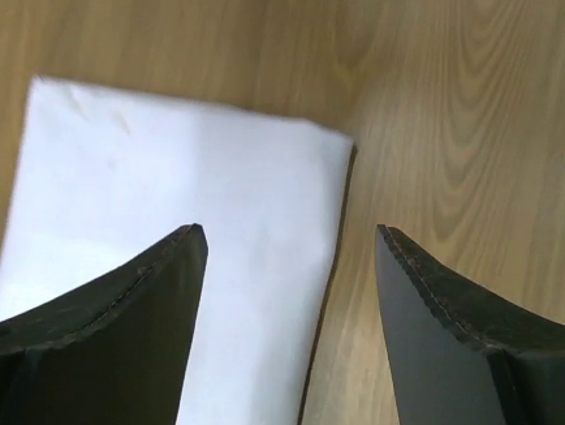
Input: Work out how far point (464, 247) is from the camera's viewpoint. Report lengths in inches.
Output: 10.3 inches
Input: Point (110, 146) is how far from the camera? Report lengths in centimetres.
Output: 30.2 centimetres
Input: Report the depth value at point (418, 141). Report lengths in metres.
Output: 0.272 metres
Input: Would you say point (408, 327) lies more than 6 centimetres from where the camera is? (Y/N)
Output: Y
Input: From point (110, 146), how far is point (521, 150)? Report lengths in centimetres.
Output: 23.0 centimetres
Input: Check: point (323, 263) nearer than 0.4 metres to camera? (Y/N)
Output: Y
